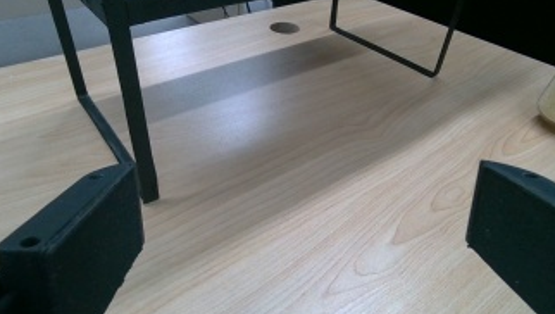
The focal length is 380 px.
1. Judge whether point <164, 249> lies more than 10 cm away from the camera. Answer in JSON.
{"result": true}
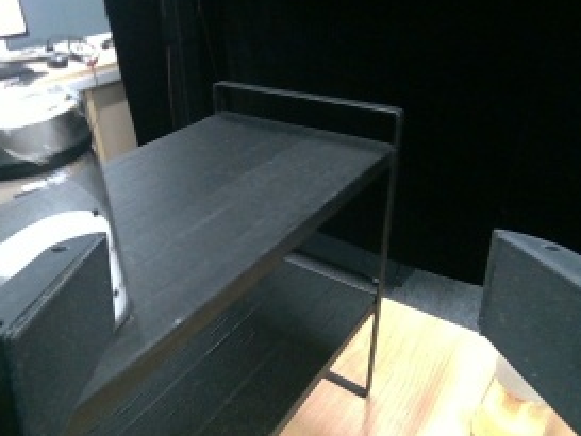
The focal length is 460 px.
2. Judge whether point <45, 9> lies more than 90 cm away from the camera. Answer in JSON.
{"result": true}
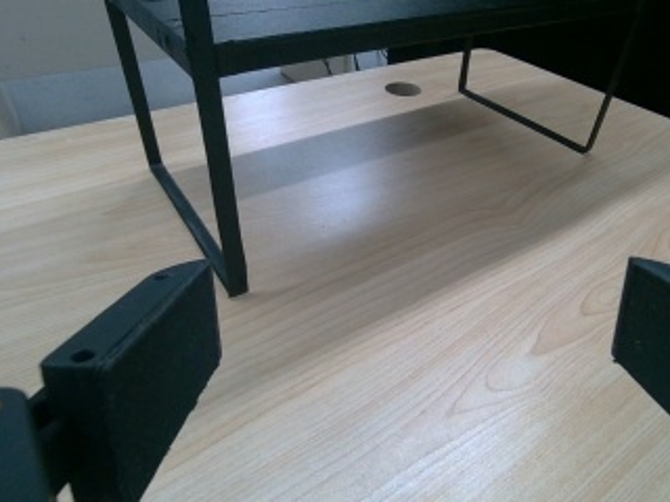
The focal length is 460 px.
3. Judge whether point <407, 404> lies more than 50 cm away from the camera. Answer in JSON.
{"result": false}
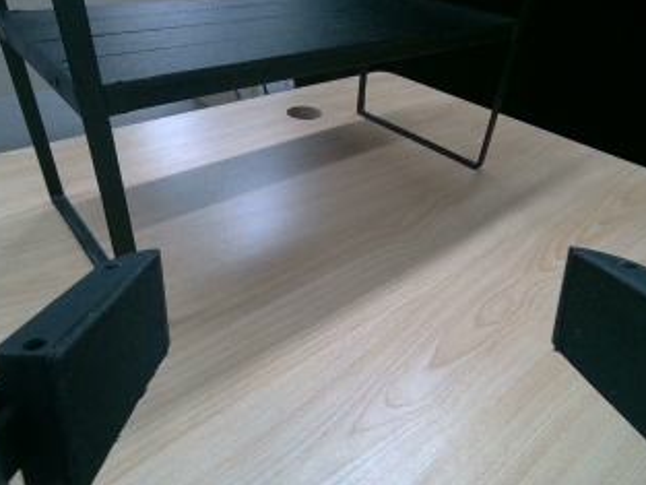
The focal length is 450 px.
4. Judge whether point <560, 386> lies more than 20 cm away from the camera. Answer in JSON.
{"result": true}
